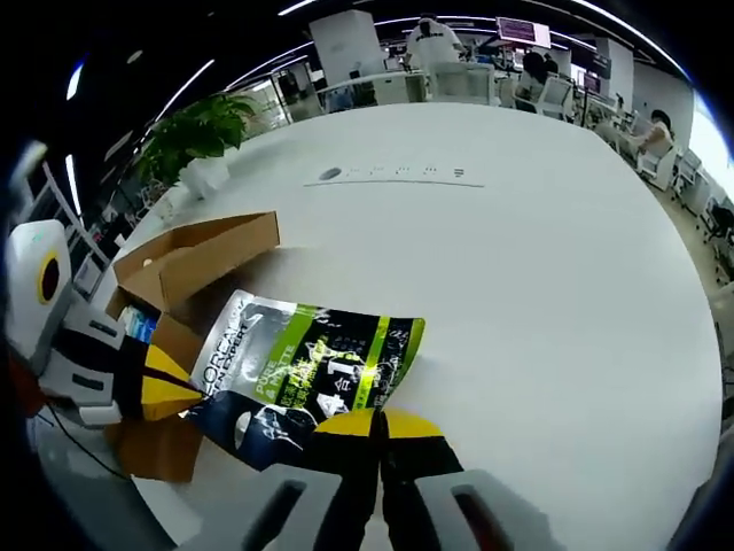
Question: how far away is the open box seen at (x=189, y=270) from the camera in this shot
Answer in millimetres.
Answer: 151 mm from the camera.

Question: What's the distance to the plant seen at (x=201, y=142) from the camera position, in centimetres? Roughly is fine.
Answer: 38 cm.

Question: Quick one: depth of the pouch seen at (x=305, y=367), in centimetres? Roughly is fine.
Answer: It's 14 cm away.

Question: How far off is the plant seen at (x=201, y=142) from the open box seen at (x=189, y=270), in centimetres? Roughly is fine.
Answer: 51 cm

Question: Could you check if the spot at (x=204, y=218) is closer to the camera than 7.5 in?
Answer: no

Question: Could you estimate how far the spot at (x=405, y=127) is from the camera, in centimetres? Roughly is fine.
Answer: Around 47 cm.

